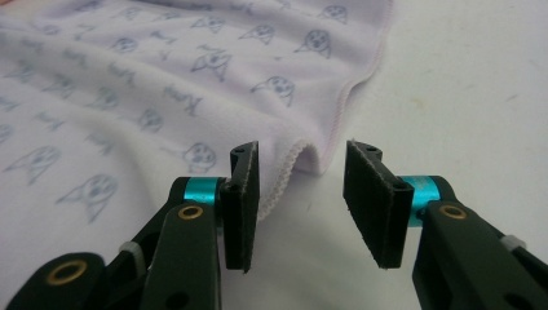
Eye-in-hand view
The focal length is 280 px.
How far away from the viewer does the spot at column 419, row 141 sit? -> 15.8 centimetres, roughly.
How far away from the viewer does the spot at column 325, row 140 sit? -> 15.6 centimetres, roughly.
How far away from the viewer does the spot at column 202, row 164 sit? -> 15.2 centimetres, roughly.
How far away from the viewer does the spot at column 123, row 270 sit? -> 6.1 centimetres, roughly.
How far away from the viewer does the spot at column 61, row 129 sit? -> 19.1 centimetres, roughly.
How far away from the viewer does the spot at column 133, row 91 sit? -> 19.1 centimetres, roughly.
